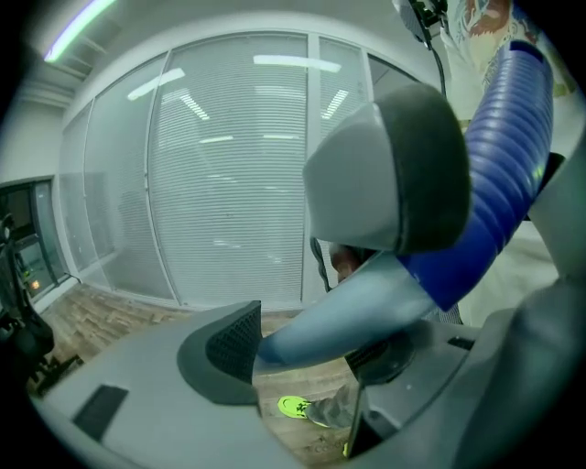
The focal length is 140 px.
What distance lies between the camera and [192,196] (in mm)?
838

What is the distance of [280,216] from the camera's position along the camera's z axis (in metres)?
0.972

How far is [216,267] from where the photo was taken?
3.341ft

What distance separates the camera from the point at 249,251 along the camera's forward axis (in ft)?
3.340

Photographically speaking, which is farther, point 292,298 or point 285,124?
point 292,298

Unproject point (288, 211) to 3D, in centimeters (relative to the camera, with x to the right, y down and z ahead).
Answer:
(-5.7, -16.4, 96.9)

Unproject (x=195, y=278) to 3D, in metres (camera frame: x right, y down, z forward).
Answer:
(-0.893, 0.394, 1.026)

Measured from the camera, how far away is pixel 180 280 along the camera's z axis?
3.322 feet

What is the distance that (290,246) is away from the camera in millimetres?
1052

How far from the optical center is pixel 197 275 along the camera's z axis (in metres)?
1.018

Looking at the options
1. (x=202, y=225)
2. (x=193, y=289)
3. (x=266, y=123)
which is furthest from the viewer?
(x=193, y=289)

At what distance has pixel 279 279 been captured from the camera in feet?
3.703

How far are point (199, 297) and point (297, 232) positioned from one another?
1114 mm

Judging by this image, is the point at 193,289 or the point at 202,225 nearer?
the point at 202,225

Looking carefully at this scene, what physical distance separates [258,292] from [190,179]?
3.465ft

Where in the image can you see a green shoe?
[293, 406]

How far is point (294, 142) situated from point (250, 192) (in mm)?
456

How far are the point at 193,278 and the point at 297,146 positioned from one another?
1.361 metres
